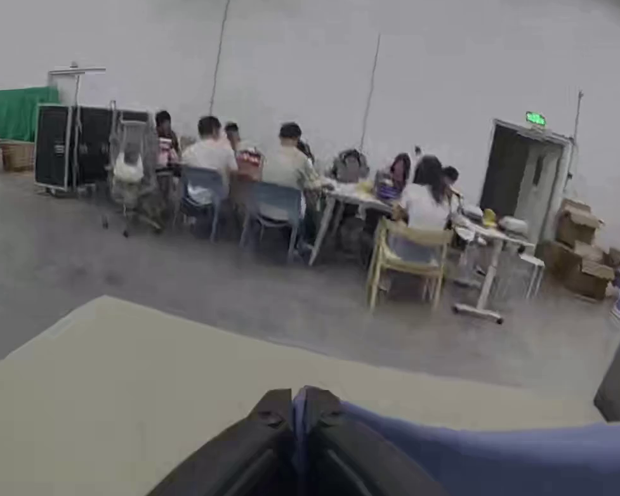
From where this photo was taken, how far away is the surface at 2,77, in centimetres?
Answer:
About 606.5 centimetres.
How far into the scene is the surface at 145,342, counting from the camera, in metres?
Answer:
It's about 1.087 metres away.
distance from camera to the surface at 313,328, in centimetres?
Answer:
239.3 centimetres, roughly.
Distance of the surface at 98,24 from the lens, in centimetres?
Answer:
Roughly 555.4 centimetres from the viewpoint.
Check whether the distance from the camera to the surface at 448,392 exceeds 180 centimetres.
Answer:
No
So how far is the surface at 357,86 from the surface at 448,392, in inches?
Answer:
Estimated: 210.0 inches.
